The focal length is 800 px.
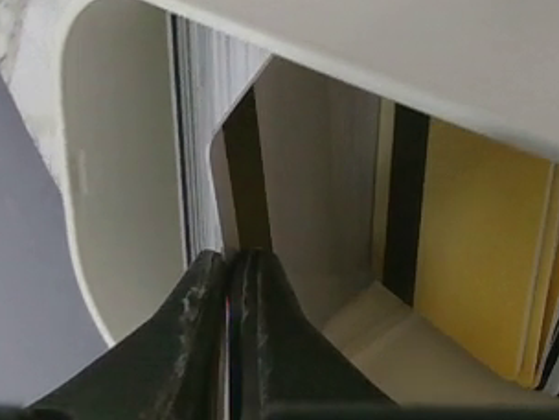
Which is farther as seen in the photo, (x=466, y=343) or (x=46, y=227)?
(x=46, y=227)

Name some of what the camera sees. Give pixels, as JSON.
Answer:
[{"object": "thin dark credit card", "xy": [239, 168]}]

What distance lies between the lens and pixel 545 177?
175 mm

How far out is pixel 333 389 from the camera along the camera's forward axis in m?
0.08

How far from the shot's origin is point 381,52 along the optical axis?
119 mm

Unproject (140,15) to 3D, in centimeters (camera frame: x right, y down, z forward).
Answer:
(-3.0, -4.3, 17.3)

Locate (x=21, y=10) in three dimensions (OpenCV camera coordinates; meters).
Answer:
(-0.107, -0.083, 0.326)

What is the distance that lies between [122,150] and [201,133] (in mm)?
19

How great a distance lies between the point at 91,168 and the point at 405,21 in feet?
0.28

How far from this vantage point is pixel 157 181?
196 mm

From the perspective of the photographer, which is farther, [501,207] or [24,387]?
[24,387]

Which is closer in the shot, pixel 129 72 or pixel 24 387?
pixel 129 72

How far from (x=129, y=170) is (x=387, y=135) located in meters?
0.07

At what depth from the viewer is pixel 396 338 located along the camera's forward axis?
21.2 cm

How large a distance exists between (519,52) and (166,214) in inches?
4.14

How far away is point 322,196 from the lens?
19.8 centimetres

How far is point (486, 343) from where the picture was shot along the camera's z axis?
20.2 cm

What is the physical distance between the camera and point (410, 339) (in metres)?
0.21
